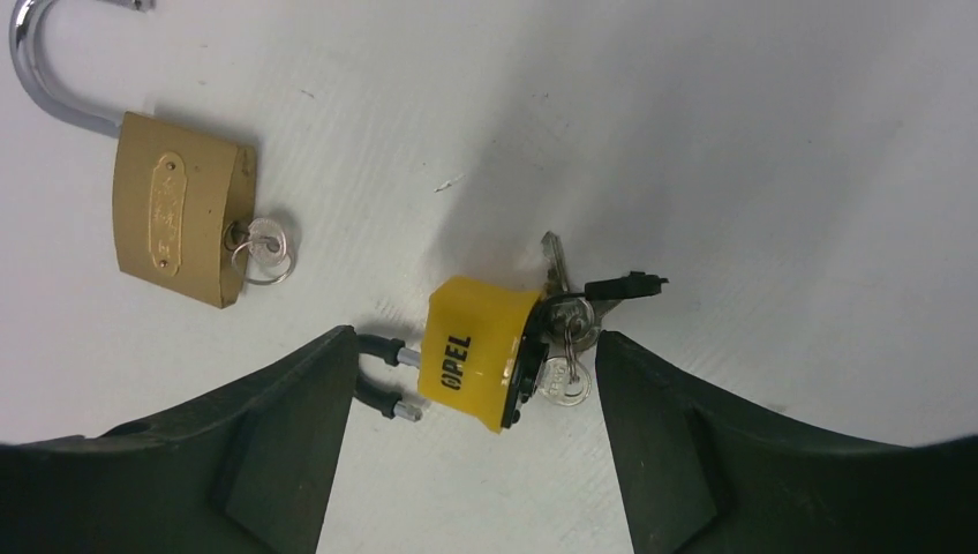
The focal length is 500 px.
Which direction and how far sideways to align the fingertips with the padlock seen at (185, 170)? [centimeters] -> 10.8 cm left
The thin metal shackle within 50 cm of the fingers' ends? -> yes
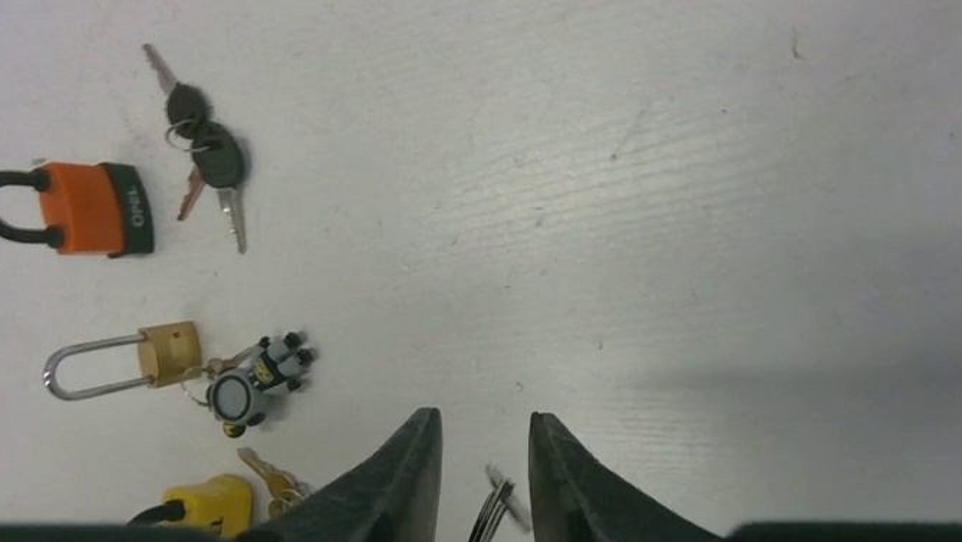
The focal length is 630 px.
Which direction and how far sideways to align the fingertips with the small brass padlock seen at (167, 351)? [centimeters] -> 15.7 cm left
The orange padlock seen at (91, 194) within 40 cm of the fingers' ends? -> yes
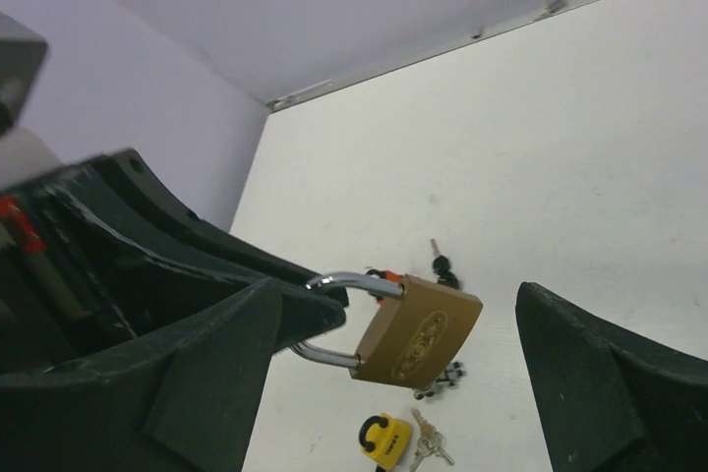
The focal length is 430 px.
Which direction and how far sideways to align the fingertips with the small brass padlock seen at (425, 319)? [centimeters] -> 1.3 cm right
The yellow padlock seen at (383, 438) within 21 cm of the fingers' ends? -> no
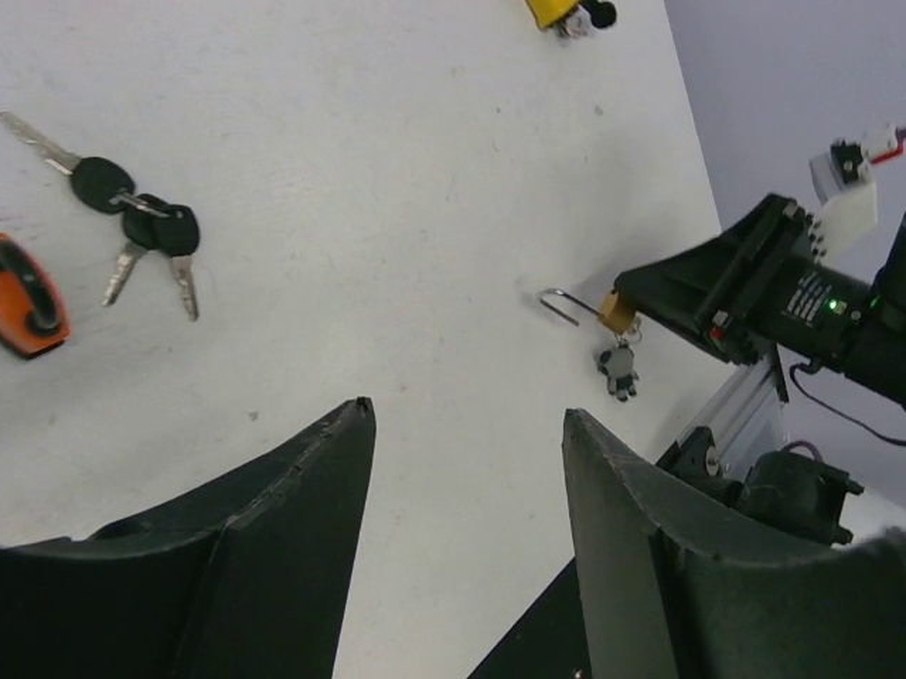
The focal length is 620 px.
Which direction and how far sideways to align the fingertips with the black-headed key seen at (99, 180)? [centimeters] -> 16.5 cm left
